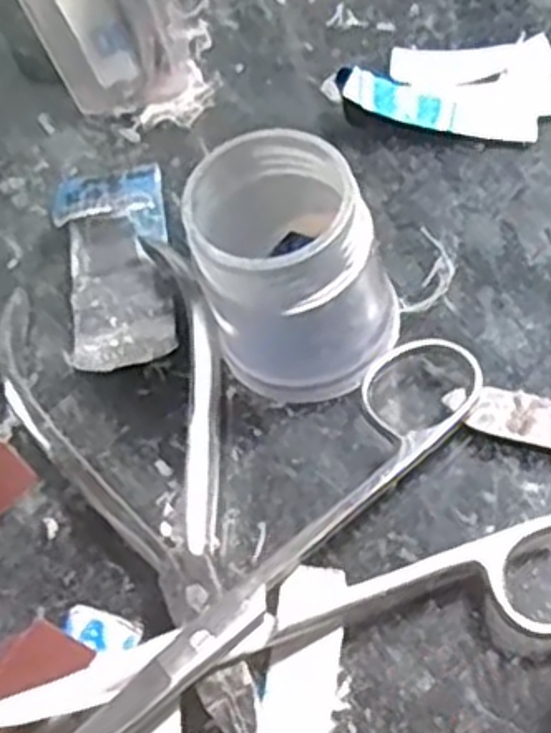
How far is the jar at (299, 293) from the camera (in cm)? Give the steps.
Endpoints: (249, 132), (336, 398)
Actual size ~ 6.4 cm
Size in pixels = sqrt((336 - 249)**2 + (398 - 132)**2) = 280 px
Focal length ~ 1020 px
Depth = focal length * actual size / size in pixels = 1020 * 6.4 / 280 = 23.3 cm
